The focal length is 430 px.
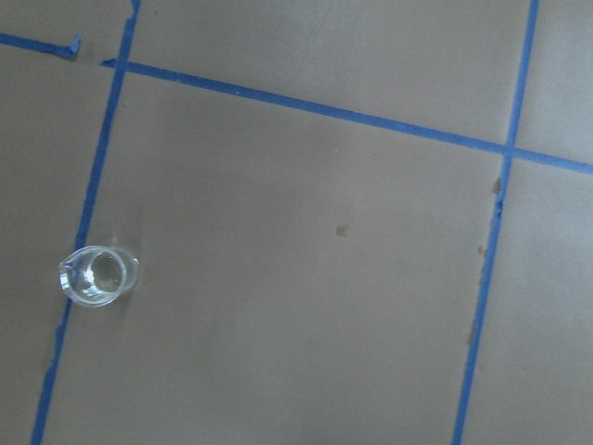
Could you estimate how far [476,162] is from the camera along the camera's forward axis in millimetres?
448

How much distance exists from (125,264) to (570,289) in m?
0.459

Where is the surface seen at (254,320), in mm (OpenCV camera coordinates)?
(-42, 97, 418)

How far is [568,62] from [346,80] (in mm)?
248

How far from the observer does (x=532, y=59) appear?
1.500 feet

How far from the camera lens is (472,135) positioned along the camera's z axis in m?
0.448

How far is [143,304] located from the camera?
40.6 cm

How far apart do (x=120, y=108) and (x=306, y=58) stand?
7.35 inches

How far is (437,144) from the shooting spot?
44.3 centimetres

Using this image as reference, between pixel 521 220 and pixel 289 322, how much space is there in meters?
0.266

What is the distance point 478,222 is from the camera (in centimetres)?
44.7

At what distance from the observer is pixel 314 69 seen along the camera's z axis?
0.430 metres

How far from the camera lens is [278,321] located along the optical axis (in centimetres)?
42.1

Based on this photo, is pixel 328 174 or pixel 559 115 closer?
pixel 328 174

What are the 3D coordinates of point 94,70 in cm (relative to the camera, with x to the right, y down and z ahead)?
(-19.2, -14.3, 40.6)

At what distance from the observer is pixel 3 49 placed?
0.397m

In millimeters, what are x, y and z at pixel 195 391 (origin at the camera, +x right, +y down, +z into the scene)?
(-98, 163, 410)

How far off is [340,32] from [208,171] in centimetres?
19.4

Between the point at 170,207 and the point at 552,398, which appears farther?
the point at 552,398

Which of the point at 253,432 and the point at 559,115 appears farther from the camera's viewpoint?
the point at 559,115

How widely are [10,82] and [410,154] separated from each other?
391 millimetres
